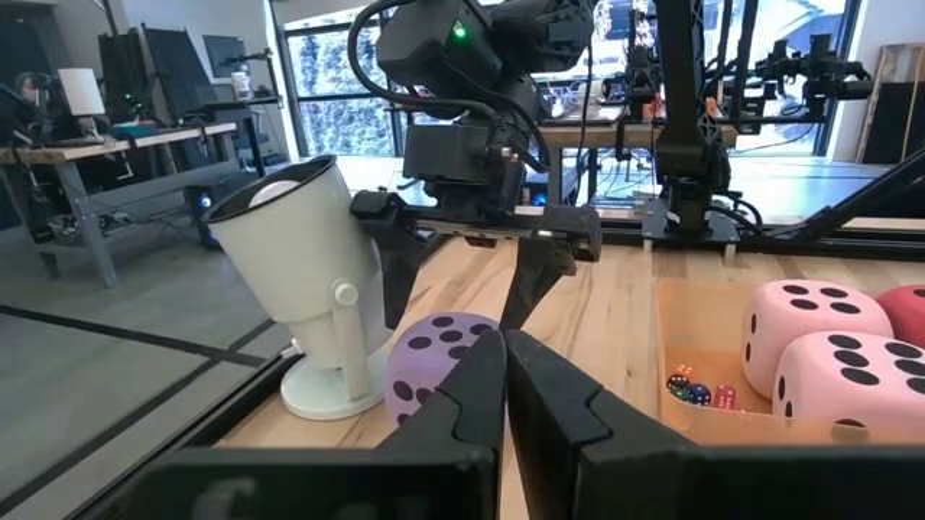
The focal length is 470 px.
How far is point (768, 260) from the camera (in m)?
0.616
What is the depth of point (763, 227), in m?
0.672
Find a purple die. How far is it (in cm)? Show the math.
Location: (435, 341)
Edge pixels: (384, 397), (466, 313)
Apparent size = √((466 - 384)² + (397 - 313)²) = 117 px
Real size ≈ 8.7 cm
Distance = focal length · real size / apparent size = 470 · 8.7 / 117 = 34.9 cm
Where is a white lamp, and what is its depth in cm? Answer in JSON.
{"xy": [299, 250], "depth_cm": 33.2}
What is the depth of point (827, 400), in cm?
26.5
